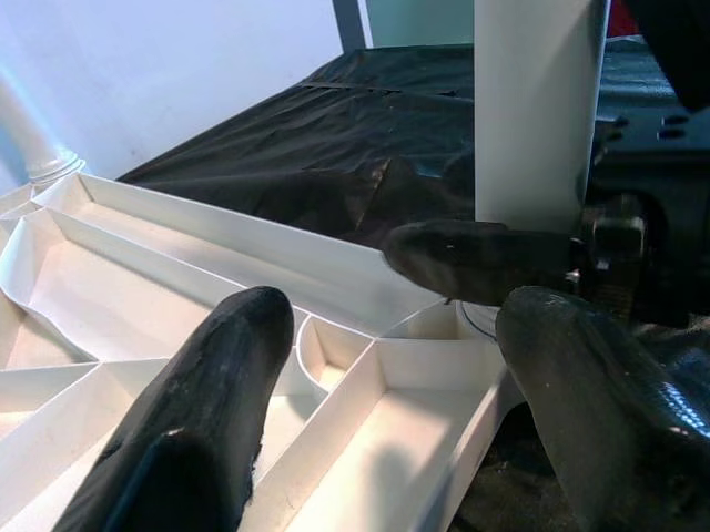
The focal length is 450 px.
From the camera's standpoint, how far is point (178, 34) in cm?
57.5

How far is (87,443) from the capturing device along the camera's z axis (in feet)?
0.63

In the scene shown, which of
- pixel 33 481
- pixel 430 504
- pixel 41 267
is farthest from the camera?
pixel 41 267

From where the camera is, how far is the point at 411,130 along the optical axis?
447 millimetres

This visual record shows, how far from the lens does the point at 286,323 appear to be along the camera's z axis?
0.315 ft

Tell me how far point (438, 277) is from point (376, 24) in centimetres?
85.4

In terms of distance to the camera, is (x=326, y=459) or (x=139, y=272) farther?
(x=139, y=272)

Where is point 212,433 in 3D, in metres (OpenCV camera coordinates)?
(-0.020, 0.023, 0.061)

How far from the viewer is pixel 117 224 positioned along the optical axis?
1.272ft

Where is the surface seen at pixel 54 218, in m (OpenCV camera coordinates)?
(-0.248, -0.038, 0.365)

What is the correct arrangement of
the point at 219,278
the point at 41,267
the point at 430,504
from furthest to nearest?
the point at 41,267 → the point at 219,278 → the point at 430,504

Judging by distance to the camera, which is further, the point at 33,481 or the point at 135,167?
the point at 135,167

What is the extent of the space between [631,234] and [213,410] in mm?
118

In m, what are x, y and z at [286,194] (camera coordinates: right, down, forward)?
(-0.060, -0.059, 0.378)

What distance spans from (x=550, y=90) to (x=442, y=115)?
13.21 inches

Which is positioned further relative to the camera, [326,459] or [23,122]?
[23,122]

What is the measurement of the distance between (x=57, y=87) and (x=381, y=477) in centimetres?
52.2

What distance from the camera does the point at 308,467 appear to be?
0.16 metres

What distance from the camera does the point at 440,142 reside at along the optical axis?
0.41 m

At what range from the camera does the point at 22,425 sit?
19.1 centimetres

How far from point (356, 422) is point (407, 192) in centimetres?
20.7

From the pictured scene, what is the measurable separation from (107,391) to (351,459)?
0.12 m

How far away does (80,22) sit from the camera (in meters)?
0.48
